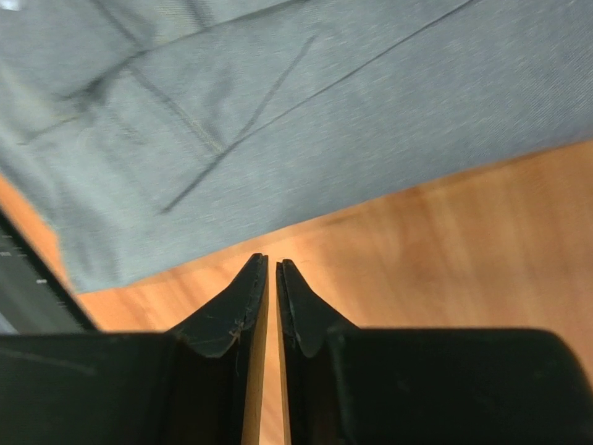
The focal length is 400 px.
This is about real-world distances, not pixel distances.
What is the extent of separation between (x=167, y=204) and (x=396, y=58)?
13.0cm

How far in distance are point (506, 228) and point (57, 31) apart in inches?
6.84

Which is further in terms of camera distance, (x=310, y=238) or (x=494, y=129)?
(x=310, y=238)

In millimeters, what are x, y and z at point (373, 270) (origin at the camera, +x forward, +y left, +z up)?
(171, -32, -20)

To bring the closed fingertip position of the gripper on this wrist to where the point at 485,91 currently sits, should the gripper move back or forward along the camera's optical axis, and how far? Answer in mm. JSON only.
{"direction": "back", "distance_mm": 30}

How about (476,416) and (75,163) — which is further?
(75,163)

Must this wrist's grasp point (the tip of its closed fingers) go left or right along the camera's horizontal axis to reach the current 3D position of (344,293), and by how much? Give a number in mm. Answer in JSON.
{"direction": "right", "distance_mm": 32}

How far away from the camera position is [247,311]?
9.3 cm

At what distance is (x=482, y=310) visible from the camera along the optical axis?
16.0 cm

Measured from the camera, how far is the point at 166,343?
0.116 feet

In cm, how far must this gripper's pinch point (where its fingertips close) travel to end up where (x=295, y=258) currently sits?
3.6

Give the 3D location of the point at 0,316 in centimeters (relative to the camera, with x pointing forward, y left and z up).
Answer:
(37.1, 29.1, -9.2)

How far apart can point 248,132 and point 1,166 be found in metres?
0.19

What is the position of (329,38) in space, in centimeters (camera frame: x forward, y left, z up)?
(12.7, -1.0, 5.9)

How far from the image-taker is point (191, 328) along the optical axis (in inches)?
3.17

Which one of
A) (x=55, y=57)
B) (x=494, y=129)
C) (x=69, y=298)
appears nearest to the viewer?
(x=494, y=129)

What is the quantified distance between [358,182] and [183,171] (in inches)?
3.26

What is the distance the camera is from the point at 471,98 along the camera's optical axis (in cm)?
12.2

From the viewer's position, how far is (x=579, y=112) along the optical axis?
0.11m

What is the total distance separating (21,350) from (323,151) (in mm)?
128

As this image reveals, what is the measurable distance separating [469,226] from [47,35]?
0.17m

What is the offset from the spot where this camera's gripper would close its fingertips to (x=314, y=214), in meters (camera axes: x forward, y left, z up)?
(0.017, -0.017, 0.020)

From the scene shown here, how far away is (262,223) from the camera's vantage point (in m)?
0.18

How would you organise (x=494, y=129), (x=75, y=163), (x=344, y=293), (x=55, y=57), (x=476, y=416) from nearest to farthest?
(x=476, y=416) → (x=494, y=129) → (x=55, y=57) → (x=344, y=293) → (x=75, y=163)

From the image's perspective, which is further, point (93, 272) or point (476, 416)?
point (93, 272)

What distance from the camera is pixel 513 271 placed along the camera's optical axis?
0.15 m

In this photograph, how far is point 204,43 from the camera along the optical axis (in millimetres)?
145
